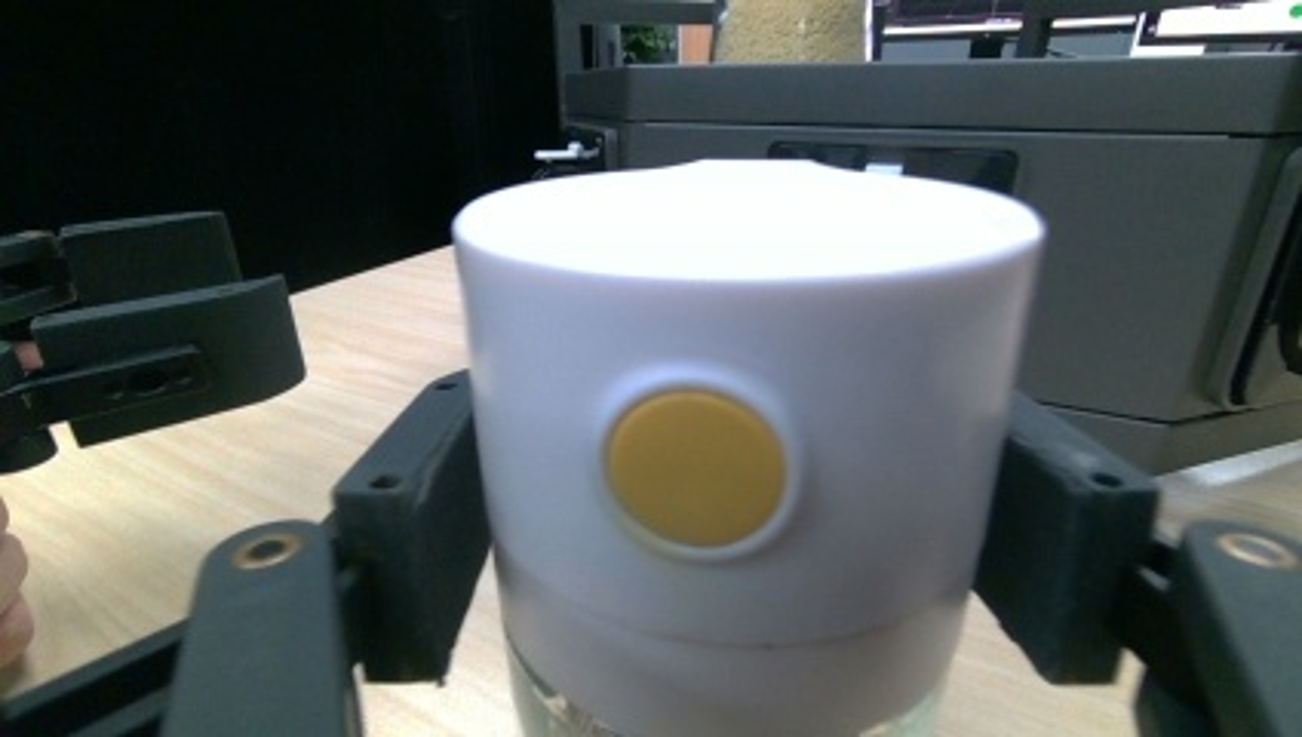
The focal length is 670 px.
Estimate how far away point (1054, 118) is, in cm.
19.8
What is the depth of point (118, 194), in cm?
108.6
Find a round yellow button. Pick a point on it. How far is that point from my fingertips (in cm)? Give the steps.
Where the fingertips would meet: at (703, 407), depth ≈ 11.2 cm
Round yellow button: at (692, 449), depth ≈ 5.7 cm
Forward = object depth - fingertip depth = 5.7 - 11.2 = -5.5 cm
Right of the fingertips ≈ -0.5 cm
Down from the fingertips ≈ 0.0 cm
Total distance = √(forward² + right² + down²) = √((-5.5)² + (-0.5)² + 0.0²) = 5.5 cm
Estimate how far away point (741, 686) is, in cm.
6.6
